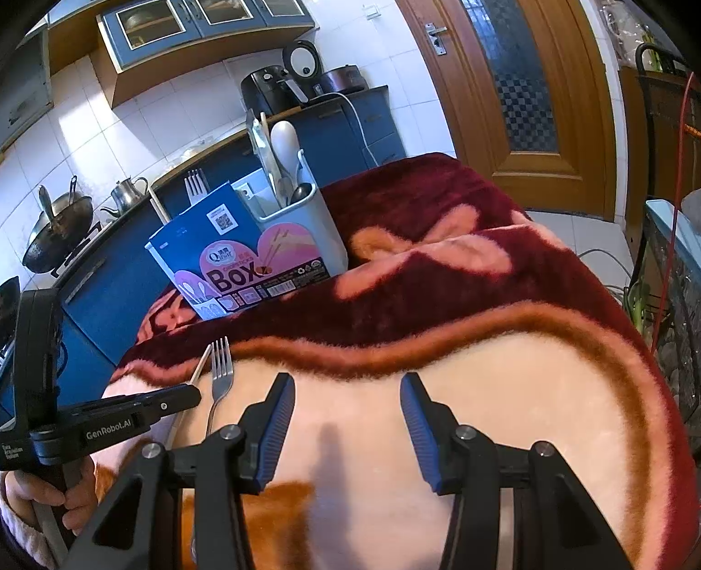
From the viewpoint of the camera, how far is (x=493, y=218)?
253mm

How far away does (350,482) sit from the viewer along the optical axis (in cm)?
10.7

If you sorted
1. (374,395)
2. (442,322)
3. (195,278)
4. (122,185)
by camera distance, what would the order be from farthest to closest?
(122,185) → (195,278) → (442,322) → (374,395)

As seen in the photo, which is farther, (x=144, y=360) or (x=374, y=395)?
(x=144, y=360)

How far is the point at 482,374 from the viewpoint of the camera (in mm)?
127

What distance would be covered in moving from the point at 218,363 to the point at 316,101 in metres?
1.302

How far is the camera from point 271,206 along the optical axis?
0.887 feet

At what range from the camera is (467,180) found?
1.016 feet

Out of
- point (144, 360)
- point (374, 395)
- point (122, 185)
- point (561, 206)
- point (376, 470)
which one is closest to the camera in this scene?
point (376, 470)

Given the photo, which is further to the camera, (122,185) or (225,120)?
(225,120)

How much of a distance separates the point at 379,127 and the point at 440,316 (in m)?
1.352

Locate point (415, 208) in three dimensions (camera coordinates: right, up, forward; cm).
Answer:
(7.3, 8.7, 30.3)

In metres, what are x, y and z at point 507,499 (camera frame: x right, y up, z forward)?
(0.066, -0.086, 0.076)

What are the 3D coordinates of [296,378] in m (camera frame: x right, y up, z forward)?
(-0.036, -0.061, 0.174)

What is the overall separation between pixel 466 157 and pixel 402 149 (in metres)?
0.361

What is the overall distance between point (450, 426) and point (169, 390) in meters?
0.201

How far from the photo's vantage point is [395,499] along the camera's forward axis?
0.094 meters

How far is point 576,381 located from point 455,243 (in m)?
0.147

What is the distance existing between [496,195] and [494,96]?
3.756 ft

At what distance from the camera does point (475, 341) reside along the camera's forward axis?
0.144 metres

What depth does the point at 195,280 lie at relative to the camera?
0.828 feet

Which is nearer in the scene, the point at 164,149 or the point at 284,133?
the point at 284,133

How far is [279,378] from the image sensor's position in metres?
0.110
